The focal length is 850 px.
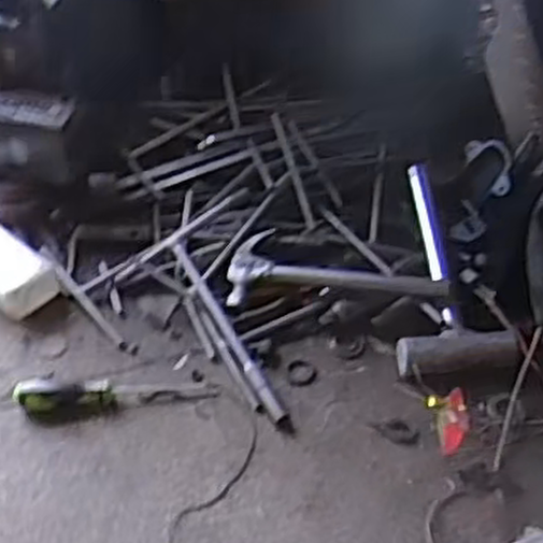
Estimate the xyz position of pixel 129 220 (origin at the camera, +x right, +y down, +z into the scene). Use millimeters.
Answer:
(-205, -72, 1277)

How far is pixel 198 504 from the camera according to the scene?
0.951 metres

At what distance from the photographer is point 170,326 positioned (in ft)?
3.740

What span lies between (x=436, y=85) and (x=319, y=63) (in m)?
0.188

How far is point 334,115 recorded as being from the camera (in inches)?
54.60

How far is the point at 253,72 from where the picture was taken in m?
1.387

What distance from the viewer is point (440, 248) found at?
1159mm

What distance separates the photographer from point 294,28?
4.470 feet

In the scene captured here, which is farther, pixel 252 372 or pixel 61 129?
pixel 61 129

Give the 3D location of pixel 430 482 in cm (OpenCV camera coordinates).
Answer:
(18.3, 24.3, 96.2)

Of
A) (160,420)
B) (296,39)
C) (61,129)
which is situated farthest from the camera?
(296,39)

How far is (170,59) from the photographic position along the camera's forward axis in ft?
4.520

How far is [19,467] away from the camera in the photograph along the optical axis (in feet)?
3.211

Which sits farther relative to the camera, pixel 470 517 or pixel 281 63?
pixel 281 63

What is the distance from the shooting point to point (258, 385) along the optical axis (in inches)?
41.43

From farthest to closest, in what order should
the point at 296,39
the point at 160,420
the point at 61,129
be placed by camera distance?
the point at 296,39 > the point at 61,129 > the point at 160,420

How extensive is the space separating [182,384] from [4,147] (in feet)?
1.749

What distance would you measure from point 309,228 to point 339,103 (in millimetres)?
268

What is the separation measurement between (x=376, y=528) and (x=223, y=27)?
818mm

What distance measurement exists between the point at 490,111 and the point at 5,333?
30.32 inches

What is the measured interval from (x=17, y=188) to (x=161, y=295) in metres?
0.289

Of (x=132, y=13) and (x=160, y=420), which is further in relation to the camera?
(x=132, y=13)

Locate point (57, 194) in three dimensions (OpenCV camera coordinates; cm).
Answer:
(-31.5, -11.3, 131.1)
